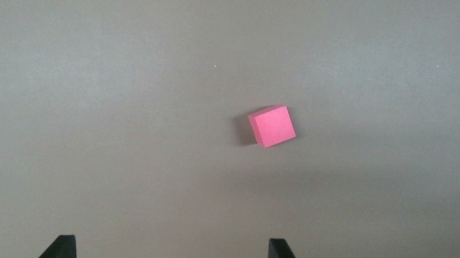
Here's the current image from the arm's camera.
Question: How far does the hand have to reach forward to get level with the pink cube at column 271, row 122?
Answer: ~417mm

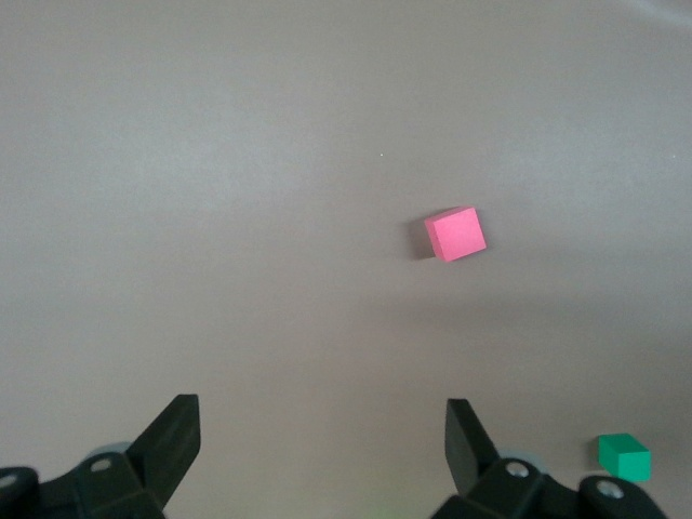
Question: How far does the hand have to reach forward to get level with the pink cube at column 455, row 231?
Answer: ~411mm

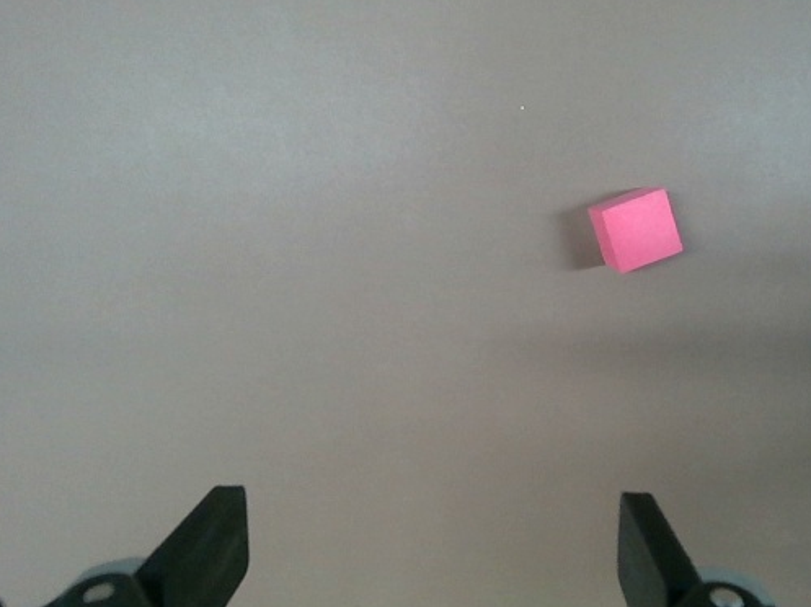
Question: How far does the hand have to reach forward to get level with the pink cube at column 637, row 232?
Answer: ~402mm

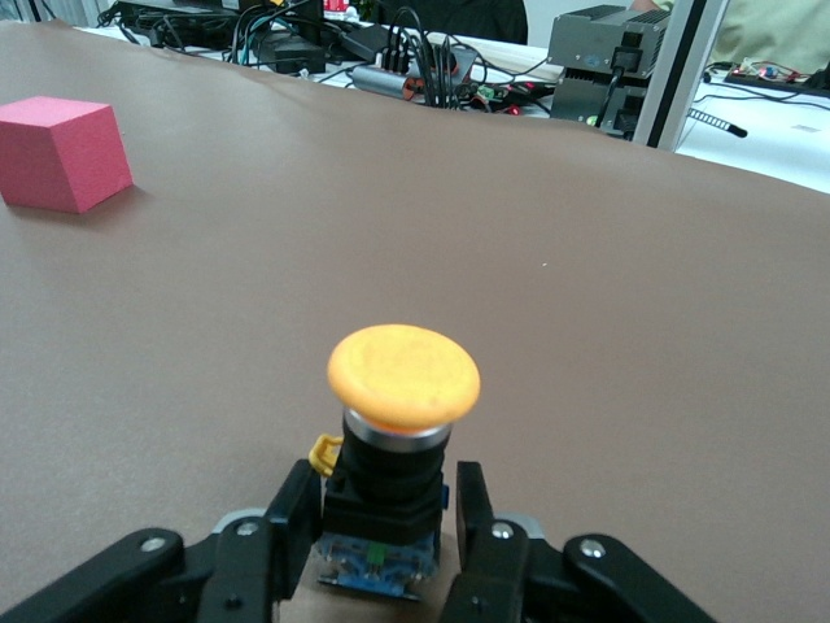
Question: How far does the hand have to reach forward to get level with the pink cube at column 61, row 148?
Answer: ~170mm

